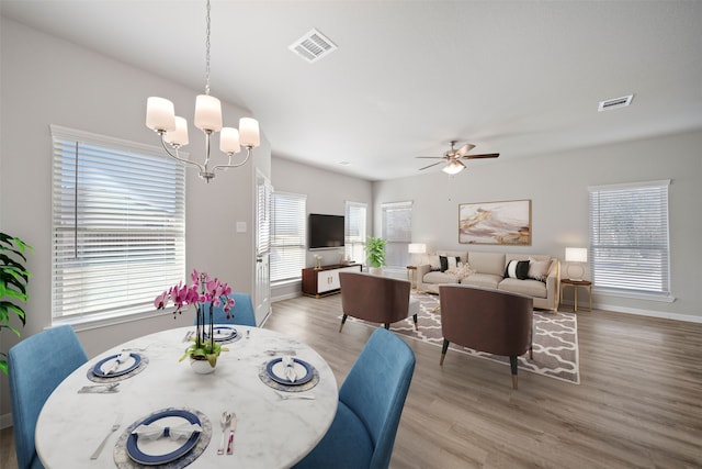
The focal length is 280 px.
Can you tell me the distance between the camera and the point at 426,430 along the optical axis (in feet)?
6.31

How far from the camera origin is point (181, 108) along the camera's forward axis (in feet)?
8.95

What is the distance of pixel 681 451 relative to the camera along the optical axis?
1722mm

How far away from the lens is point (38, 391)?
1.20 meters

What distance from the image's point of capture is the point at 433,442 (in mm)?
1814

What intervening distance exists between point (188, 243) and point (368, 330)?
2500mm

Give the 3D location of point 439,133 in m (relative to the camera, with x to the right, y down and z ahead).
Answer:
(1.30, -1.49, 4.06)

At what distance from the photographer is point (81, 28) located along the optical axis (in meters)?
2.00

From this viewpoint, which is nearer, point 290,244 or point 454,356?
point 454,356

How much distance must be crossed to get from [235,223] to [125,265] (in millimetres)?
1080

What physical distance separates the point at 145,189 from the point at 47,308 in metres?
1.13

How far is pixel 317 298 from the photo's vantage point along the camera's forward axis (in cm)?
559

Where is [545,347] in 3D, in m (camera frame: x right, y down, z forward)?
(2.29, 1.33, 3.24)

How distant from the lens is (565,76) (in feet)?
8.43

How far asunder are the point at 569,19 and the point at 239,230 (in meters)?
3.45

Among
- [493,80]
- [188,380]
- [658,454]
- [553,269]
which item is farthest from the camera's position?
[553,269]

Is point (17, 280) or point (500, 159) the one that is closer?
point (17, 280)

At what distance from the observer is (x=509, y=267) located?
528 cm

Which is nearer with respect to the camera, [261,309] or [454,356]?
[454,356]

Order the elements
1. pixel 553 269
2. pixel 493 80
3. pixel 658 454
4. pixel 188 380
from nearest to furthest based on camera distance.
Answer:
pixel 188 380
pixel 658 454
pixel 493 80
pixel 553 269

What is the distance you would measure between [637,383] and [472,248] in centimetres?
382

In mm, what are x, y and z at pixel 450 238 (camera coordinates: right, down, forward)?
(2331, 103, 6461)

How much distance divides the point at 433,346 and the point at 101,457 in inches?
123
